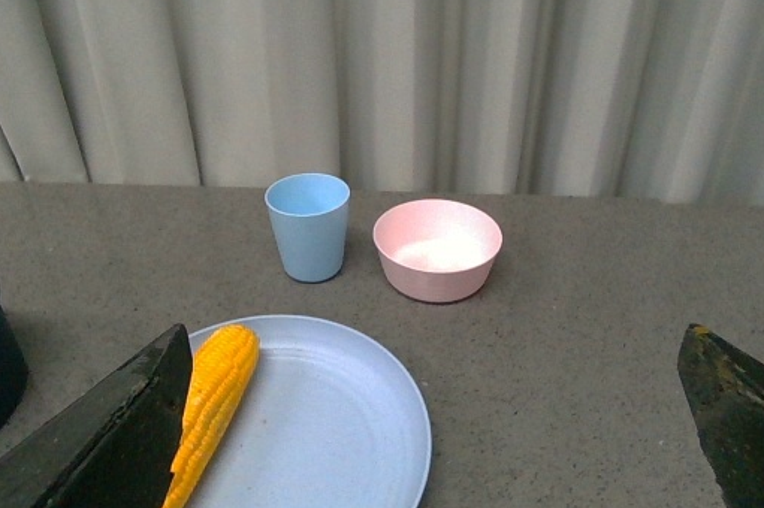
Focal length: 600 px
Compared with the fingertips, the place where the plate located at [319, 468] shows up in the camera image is lower.
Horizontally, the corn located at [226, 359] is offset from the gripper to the left.
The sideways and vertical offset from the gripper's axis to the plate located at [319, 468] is 0.045 metres left and 0.276 metres down.
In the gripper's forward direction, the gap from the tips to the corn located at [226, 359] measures 0.234 metres.
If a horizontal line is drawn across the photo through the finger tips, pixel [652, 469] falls below it.
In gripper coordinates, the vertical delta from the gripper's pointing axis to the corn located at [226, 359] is 0.235 metres down.
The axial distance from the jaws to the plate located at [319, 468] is 0.176 metres.
